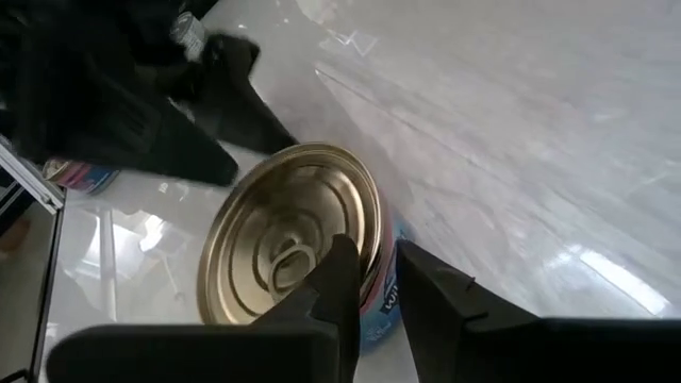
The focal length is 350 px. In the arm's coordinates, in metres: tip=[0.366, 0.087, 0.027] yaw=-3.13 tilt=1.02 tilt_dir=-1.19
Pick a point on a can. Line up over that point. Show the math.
Can: pixel (83, 177)
Where the gripper would land: (377, 251)
Offset right in the image ≈ -0.285 m
Offset up in the image ≈ 0.131 m
Image right, in the arm's axes = (cos(yaw), sin(yaw)) = (cos(-3.13), sin(-3.13)) = (-1.000, -0.012)
Image up, in the arm's axes = (-sin(yaw), cos(yaw)) = (0.012, -1.000)
Move = offset right · image right + offset up · image up = -0.285 · (-1.000, -0.012) + 0.131 · (0.012, -1.000) = (0.287, -0.128) m
Goal = tip + move = (0.366, 0.087) + (0.287, -0.128) = (0.653, -0.041) m
Length of the move = √(0.287² + (-0.128)²) = 0.314 m
Lined up already (within 0.02 m)? 0.314 ≥ 0.02, so no
